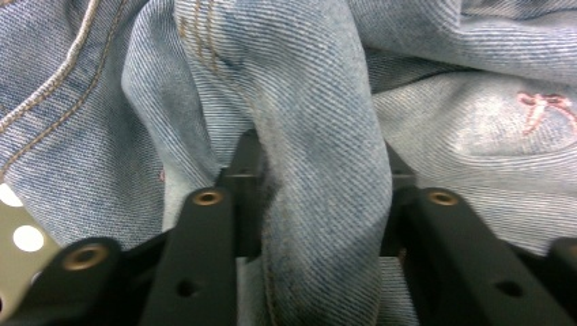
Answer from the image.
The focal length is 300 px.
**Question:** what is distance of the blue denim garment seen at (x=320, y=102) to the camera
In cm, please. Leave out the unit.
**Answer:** 9

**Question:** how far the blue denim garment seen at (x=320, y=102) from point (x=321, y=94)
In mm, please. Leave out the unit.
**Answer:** 2

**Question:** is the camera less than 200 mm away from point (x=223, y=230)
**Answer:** Yes

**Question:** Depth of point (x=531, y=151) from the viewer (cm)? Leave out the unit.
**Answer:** 12

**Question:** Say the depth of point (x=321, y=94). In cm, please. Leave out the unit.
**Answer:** 8

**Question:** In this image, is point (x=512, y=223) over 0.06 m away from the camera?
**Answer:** Yes

